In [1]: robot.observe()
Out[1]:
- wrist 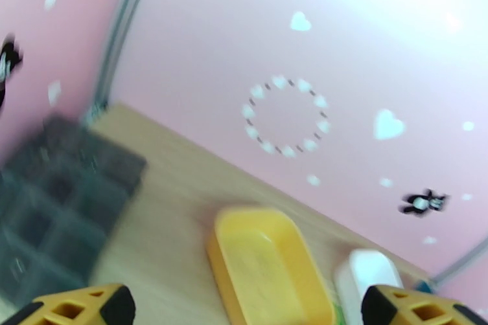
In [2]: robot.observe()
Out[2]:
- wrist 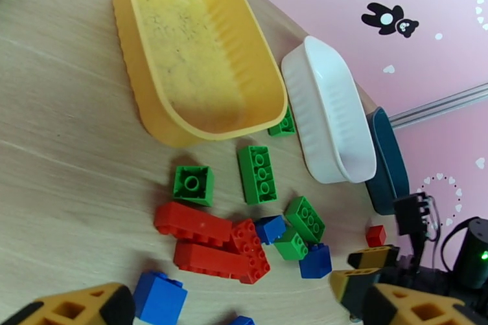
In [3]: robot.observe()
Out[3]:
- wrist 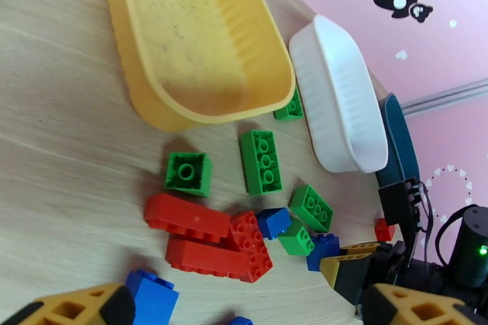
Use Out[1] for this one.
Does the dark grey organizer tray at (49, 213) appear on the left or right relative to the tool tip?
Left
